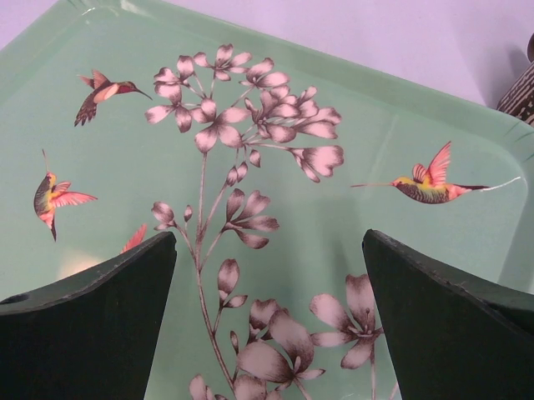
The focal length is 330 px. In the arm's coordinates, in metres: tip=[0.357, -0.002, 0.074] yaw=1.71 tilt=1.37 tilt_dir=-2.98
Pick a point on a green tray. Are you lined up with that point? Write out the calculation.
Green tray: at (282, 272)
Spot straight below the gripper: (280, 272)
Offset right in the picture ≈ 0.001 m
Offset up in the picture ≈ -0.001 m
Picture right, in the arm's axes = (cos(yaw), sin(yaw)) = (cos(1.71), sin(1.71)) = (-0.139, 0.990)
Picture up, in the arm's axes = (-sin(yaw), cos(yaw)) = (-0.990, -0.139)
Move = offset right × picture right + offset up × picture up = 0.001 × (-0.139, 0.990) + (-0.001) × (-0.990, -0.139) = (0.001, 0.001) m
Goal = tip + move = (0.357, -0.002) + (0.001, 0.001) = (0.358, -0.001) m
Distance to move = √(0.001² + 0.001²) = 0.001 m
Lined up (within 0.02 m)? 0.001 < 0.02, so yes
